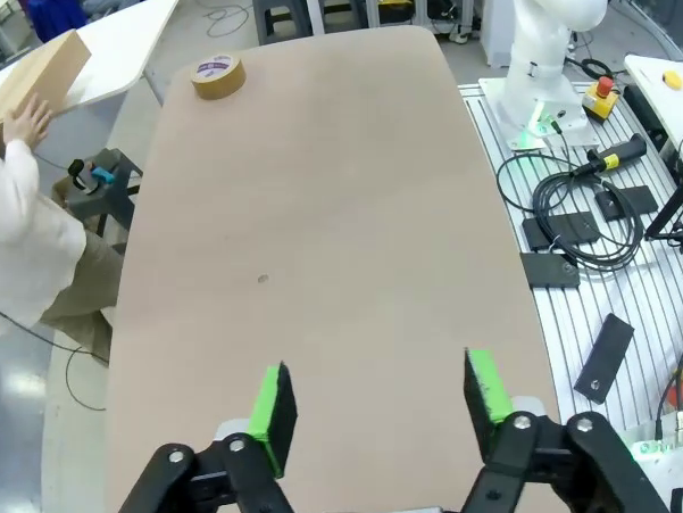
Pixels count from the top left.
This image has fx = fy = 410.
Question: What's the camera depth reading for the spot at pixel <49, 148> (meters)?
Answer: 2.22 m

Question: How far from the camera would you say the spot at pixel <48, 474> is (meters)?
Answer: 1.26 m

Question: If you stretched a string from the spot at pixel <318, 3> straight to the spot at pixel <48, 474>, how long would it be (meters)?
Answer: 2.73 m

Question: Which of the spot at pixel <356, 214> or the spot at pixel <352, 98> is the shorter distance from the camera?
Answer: the spot at pixel <356, 214>

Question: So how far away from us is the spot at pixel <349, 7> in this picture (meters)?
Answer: 2.30 m

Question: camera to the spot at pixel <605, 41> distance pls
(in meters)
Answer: 2.11 m

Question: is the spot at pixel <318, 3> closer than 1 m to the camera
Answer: no

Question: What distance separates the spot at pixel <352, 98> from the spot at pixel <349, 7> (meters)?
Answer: 2.05 m

